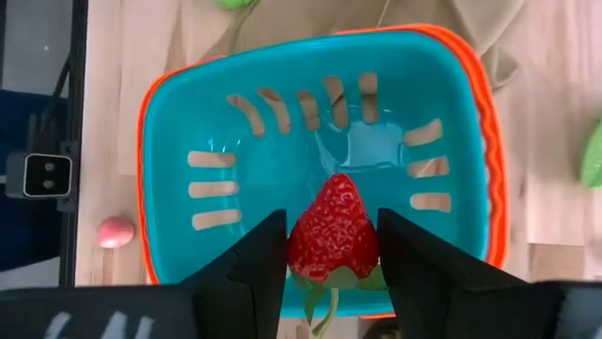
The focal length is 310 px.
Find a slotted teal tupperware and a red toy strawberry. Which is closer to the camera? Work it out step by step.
Slotted teal tupperware: at (280, 169), depth ≈ 28.4 cm
Red toy strawberry: at (333, 240), depth ≈ 9.3 cm
Comparison: 9.3 < 28.4
Answer: red toy strawberry
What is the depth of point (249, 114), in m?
0.270
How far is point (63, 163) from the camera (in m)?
0.324
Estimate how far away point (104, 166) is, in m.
0.335
